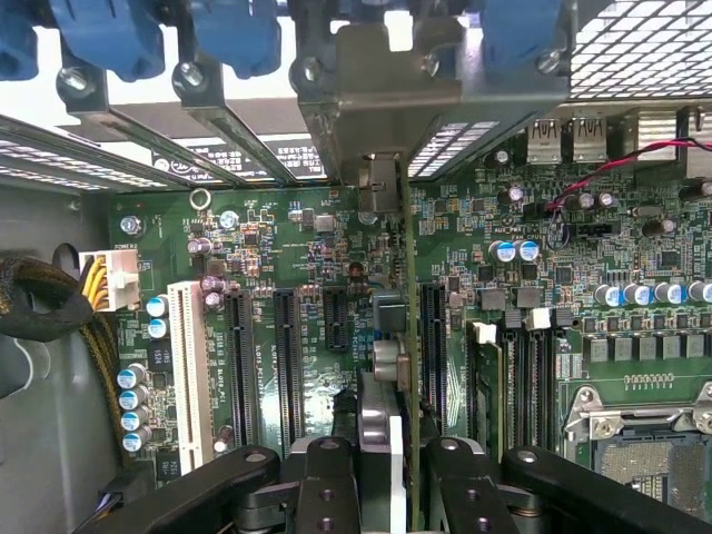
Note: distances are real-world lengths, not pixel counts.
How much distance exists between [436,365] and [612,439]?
8.6 cm

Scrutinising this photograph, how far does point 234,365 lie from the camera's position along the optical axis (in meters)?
0.186

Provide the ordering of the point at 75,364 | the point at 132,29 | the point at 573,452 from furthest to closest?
the point at 573,452, the point at 75,364, the point at 132,29

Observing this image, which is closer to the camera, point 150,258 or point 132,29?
point 132,29

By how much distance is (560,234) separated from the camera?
0.606 ft

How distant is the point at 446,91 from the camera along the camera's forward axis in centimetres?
7.6

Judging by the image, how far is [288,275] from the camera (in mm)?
185

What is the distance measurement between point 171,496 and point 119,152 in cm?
8.3

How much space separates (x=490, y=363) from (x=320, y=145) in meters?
0.105

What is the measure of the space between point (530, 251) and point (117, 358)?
17.8cm

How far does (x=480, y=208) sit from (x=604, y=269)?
0.060m

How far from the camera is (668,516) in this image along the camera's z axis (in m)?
0.077

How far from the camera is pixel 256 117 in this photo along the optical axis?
8.8 centimetres

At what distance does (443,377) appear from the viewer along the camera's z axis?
18.3cm

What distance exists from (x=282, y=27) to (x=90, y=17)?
2.7 centimetres

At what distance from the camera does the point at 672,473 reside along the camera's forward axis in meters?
0.191

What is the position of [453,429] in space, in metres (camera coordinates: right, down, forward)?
(0.043, 0.068, 0.189)

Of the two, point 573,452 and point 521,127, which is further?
point 573,452

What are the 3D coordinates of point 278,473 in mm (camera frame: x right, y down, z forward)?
(-17, 46, 99)

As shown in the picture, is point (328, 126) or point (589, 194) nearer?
point (328, 126)

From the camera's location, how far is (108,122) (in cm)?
8.5

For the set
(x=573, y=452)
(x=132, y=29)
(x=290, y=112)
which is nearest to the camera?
(x=132, y=29)

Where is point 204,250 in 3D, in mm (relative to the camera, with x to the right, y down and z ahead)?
(-62, -9, 180)
